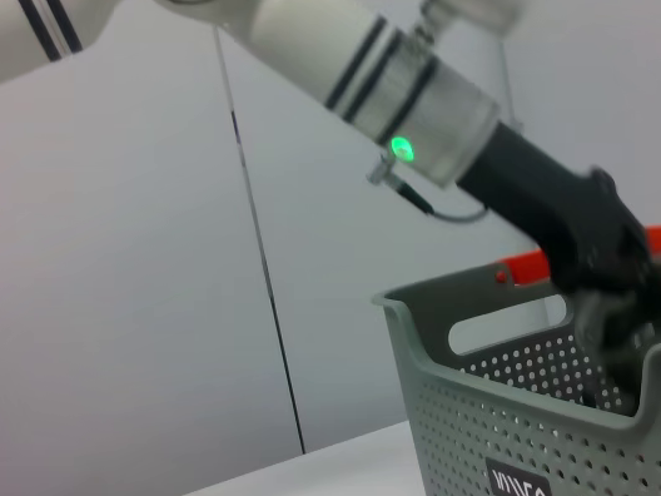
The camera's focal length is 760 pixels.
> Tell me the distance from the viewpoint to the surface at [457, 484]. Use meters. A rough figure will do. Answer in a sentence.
The surface at [457, 484] sits about 0.45 meters away.
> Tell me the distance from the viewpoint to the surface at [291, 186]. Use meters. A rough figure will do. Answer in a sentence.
The surface at [291, 186] sits about 0.88 meters away.
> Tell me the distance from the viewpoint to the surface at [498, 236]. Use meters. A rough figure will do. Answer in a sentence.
The surface at [498, 236] sits about 0.93 meters away.
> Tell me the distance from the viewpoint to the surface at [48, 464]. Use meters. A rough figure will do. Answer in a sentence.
The surface at [48, 464] sits about 0.85 meters away.
